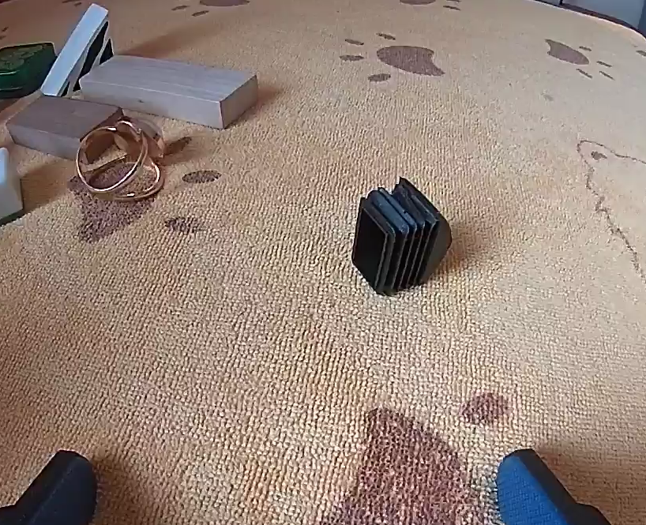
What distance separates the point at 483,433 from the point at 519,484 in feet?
0.07

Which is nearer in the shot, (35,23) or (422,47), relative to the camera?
(422,47)

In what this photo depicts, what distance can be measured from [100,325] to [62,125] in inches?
4.16

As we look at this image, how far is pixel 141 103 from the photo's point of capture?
0.21 m

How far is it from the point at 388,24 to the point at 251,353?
25.6cm

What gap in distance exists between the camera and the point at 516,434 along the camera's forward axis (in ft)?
0.38

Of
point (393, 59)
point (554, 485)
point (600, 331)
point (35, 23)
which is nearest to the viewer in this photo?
point (554, 485)

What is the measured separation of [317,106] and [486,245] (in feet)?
0.34

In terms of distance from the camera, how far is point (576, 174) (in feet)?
0.64

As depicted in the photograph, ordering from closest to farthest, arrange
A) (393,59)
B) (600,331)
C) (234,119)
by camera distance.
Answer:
(600,331) → (234,119) → (393,59)

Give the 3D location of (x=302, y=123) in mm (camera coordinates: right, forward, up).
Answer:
(-8, 204, 60)

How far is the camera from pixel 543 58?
286 mm

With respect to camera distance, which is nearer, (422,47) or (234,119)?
(234,119)

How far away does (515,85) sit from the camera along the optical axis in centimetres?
24.9

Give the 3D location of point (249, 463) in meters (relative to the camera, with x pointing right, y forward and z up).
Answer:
(-0.017, 0.108, -0.047)

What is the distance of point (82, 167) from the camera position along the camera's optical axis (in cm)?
18.3

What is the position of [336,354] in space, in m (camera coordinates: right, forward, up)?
(0.004, 0.129, -0.024)

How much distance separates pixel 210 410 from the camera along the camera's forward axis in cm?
11.6

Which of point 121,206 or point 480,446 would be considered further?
point 121,206

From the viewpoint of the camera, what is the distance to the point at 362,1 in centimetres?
33.1

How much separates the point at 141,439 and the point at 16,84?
0.23m

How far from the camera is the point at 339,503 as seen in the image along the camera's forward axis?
0.10 m

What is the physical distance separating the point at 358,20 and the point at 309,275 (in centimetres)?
22.9
